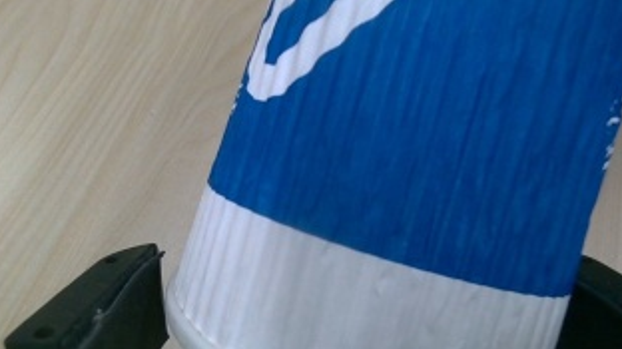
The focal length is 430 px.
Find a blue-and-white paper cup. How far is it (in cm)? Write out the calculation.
Pixel: (367, 292)
Edge pixels: (222, 144), (580, 241)
Size in pixels = √((580 − 222)² + (241 − 144)²) = 371 px
Actual size ≈ 5.9 cm
Depth = focal length × actual size ÷ size in pixels = 430 × 5.9 ÷ 371 = 6.8 cm
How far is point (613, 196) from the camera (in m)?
0.228
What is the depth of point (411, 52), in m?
0.060
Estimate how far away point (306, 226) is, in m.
0.065
